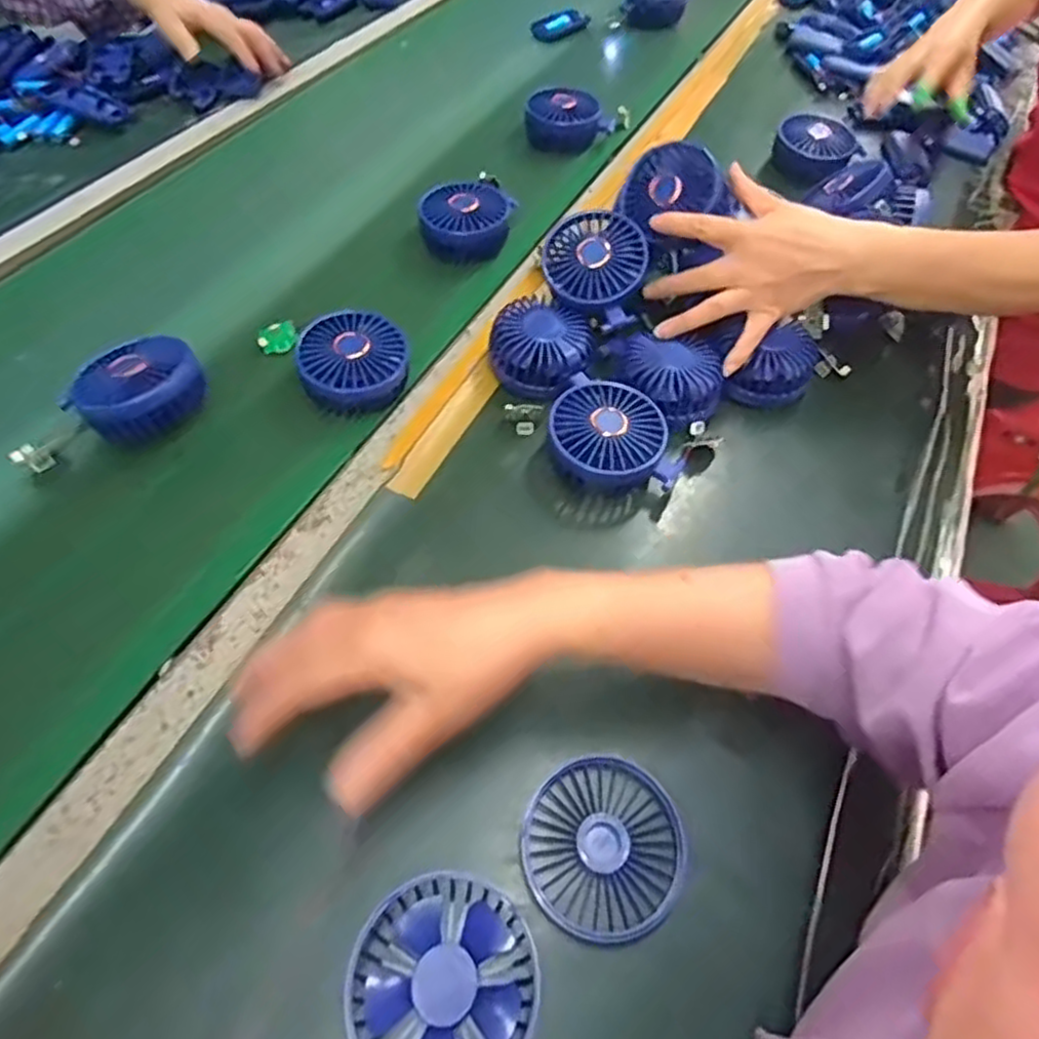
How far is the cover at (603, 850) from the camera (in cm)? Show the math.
Endpoints: (602, 755), (602, 946)
Physical size ≈ 10.7 cm
Size in the image = 946 − 755 = 191 px
Focal length ≈ 720 px
Distance from the camera = focal length × physical size / size in the image = 720 × 10.7 / 191 = 40.3 cm
